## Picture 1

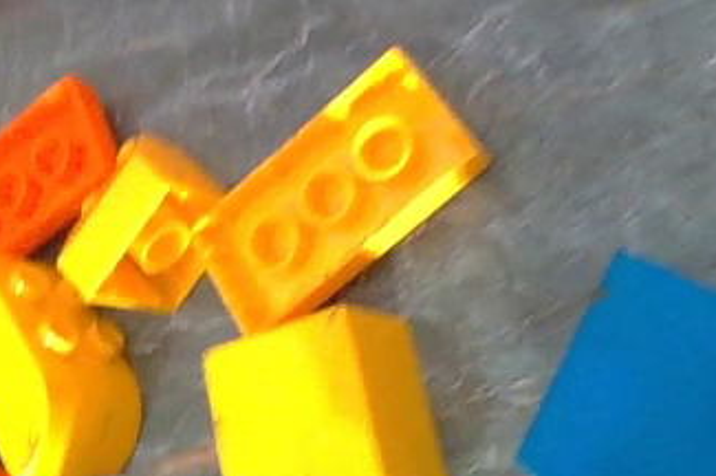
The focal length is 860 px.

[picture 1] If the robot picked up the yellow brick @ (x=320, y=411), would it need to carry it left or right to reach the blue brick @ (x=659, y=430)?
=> Right
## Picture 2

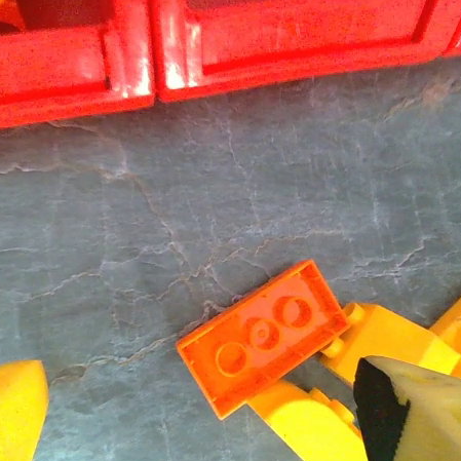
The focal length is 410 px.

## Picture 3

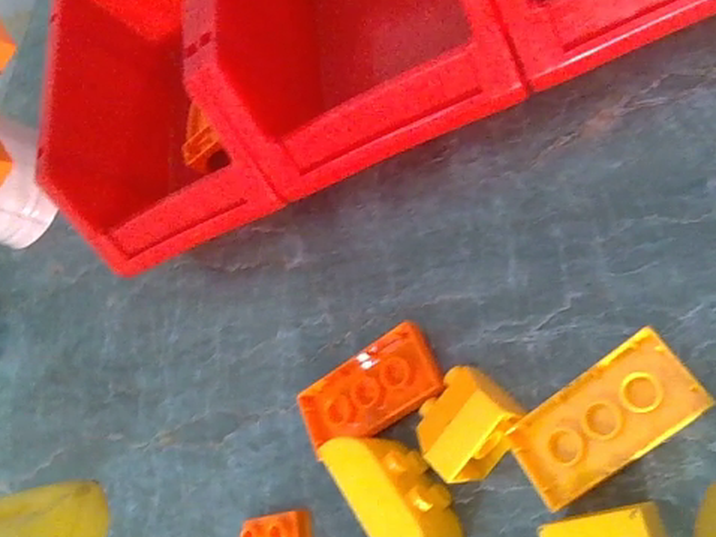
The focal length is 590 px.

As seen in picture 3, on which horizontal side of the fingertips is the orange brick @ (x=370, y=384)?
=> Left
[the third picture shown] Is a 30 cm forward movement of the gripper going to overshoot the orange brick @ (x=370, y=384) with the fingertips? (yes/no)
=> Yes
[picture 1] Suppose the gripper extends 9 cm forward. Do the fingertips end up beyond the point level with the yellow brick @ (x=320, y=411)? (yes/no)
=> Yes
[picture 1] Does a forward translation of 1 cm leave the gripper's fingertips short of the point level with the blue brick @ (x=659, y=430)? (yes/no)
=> Yes
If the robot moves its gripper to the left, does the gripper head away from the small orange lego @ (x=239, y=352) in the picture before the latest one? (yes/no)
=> Yes
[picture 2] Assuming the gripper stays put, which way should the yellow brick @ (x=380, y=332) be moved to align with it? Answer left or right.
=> Left
